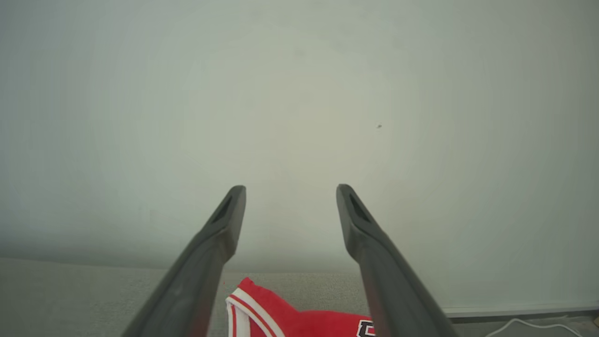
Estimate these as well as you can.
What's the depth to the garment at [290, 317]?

0.226 m

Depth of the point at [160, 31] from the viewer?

0.263 m

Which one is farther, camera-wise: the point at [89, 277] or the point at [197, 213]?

the point at [197, 213]

